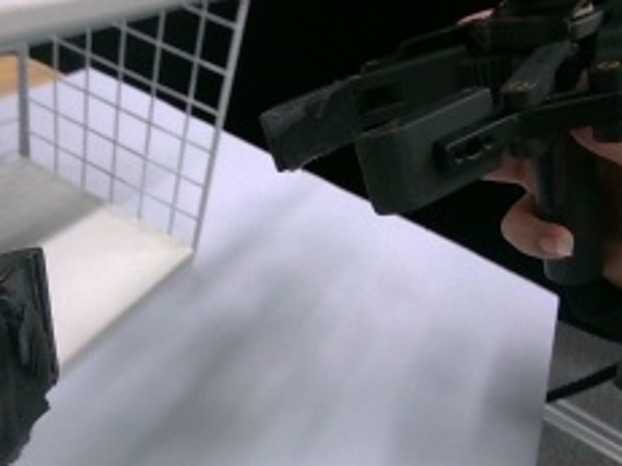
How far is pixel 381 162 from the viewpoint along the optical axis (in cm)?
15.0

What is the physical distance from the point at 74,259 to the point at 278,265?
14.5cm

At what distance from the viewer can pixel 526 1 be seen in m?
0.215

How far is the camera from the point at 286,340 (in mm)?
372

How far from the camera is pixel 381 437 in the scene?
33.2 centimetres

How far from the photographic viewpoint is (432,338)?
1.360 feet

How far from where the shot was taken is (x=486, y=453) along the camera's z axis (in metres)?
0.345

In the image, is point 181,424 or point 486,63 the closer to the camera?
point 486,63

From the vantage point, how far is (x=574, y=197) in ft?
0.785

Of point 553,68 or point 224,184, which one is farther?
point 224,184

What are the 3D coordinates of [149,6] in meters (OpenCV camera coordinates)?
(-0.062, -0.087, 0.223)

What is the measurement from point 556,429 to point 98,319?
1.130 meters

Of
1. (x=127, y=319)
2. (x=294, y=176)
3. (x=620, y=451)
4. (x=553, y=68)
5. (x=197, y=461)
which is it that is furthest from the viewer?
(x=620, y=451)

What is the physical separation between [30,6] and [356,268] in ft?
1.050

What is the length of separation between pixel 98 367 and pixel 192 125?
12.14 inches

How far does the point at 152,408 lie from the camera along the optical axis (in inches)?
11.92

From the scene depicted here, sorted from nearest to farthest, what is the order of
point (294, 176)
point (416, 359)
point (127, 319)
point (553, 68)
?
1. point (553, 68)
2. point (127, 319)
3. point (416, 359)
4. point (294, 176)

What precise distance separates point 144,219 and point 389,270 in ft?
0.632

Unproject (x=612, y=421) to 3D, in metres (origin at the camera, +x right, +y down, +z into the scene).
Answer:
(0.642, 0.403, 1.260)

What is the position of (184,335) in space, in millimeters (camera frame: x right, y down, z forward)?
(-77, 62, 349)

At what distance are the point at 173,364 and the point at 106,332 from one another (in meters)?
0.042

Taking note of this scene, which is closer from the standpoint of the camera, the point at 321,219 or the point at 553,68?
the point at 553,68

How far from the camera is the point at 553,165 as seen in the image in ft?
0.667
